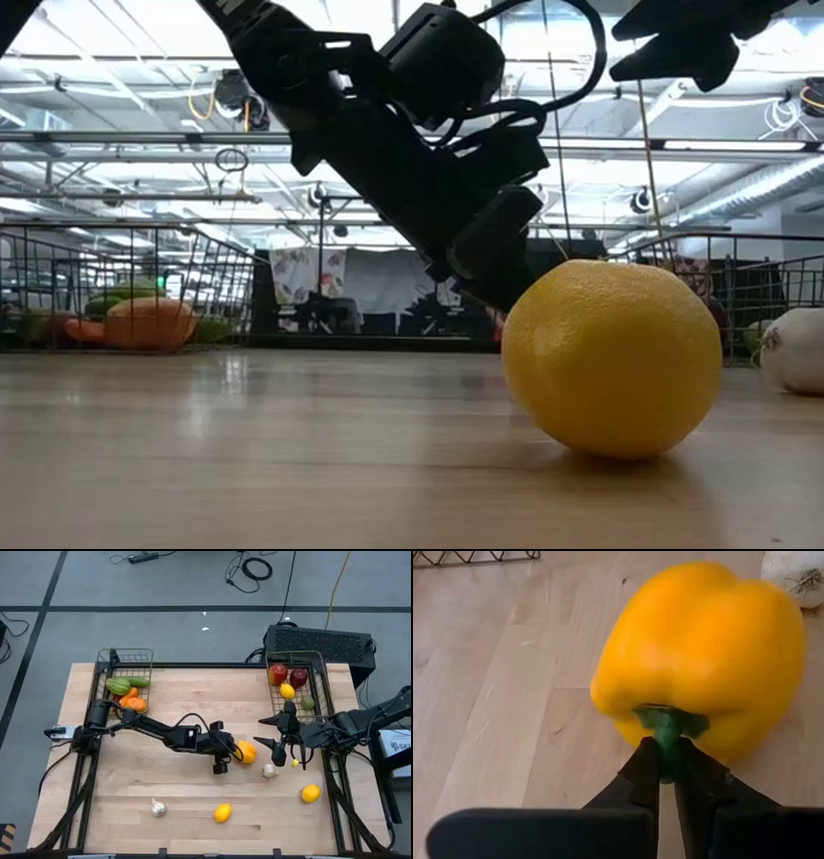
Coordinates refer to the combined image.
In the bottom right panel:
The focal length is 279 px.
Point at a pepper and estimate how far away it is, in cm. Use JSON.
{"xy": [706, 652], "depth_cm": 8.1}
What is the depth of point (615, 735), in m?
0.149
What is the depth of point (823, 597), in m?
0.162
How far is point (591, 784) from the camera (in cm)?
13.8
